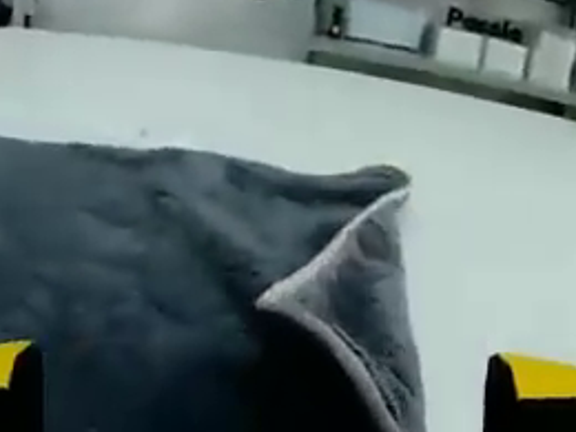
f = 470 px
Prompt: From where this photo was taken, how far away is the spot at pixel (550,80)?
Response: 206.9 centimetres

Prompt: Work out how far the spot at pixel (182,162) is from the camera's viewpoint.
Response: 32.4 centimetres

Prompt: Range to the spot at pixel (224,399)?
Response: 16.0 centimetres

Prompt: nearer the camera? the spot at pixel (204,18) or the spot at pixel (165,122)
Response: The spot at pixel (165,122)

Prompt: Pick the farther one: the spot at pixel (550,91) or the spot at pixel (535,335).
Response: The spot at pixel (550,91)

